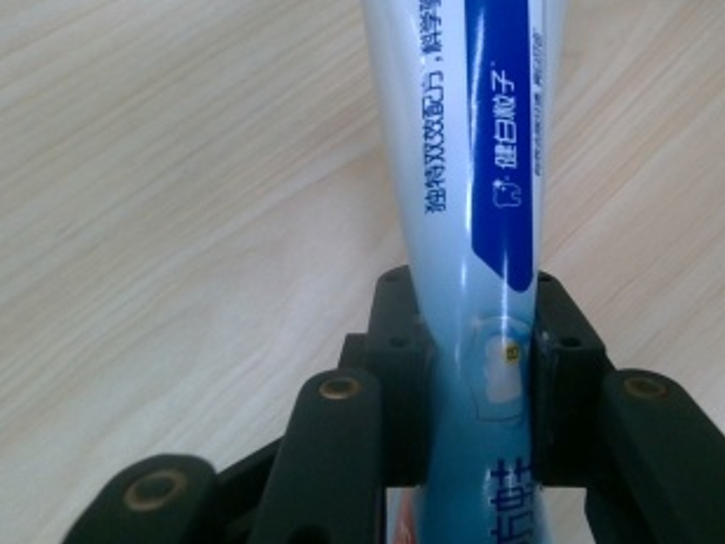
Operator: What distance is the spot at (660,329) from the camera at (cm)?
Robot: 16.6 centimeters
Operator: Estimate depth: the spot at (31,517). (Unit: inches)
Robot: 6.1 inches
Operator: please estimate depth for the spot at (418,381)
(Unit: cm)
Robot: 7.9 centimeters
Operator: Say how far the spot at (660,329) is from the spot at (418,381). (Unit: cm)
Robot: 12.9 centimeters
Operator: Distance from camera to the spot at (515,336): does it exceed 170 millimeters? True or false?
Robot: False
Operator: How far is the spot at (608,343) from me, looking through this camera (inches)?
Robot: 6.5 inches
